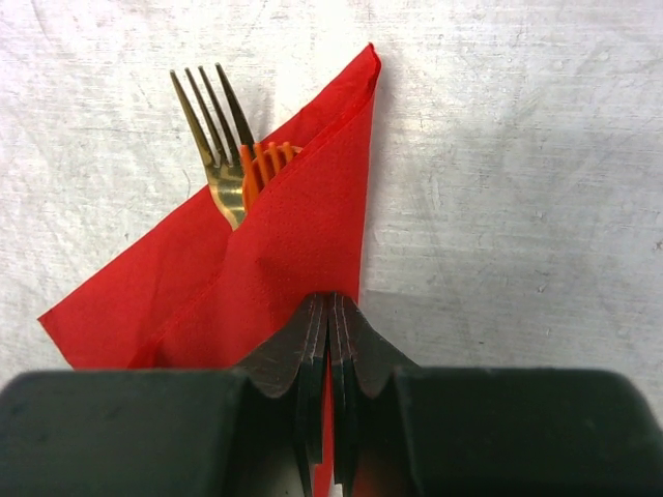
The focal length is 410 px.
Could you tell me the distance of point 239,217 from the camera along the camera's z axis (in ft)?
0.512

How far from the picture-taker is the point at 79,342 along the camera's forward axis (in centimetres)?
19.8

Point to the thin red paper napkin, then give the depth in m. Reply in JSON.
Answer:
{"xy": [295, 233], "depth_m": 0.146}

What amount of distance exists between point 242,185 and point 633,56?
0.130m

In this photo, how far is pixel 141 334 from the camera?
0.187 metres

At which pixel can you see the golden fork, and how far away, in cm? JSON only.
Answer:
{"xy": [212, 140], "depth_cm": 15.5}

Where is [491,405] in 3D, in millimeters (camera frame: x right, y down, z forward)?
(13, 12, 31)

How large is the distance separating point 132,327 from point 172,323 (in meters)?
0.024

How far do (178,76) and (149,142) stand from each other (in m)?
0.030

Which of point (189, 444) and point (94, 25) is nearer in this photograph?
point (189, 444)

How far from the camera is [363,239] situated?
149 mm

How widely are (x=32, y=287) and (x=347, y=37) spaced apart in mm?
193

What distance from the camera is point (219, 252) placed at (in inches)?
6.63

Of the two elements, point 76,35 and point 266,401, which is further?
point 76,35

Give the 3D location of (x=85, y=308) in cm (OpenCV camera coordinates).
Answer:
(-11.7, 2.9, 19.3)

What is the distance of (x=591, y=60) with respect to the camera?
0.121 metres

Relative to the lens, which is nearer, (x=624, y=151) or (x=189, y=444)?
(x=189, y=444)

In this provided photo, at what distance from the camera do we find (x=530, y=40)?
0.409 ft

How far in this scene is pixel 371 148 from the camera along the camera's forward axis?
0.144m
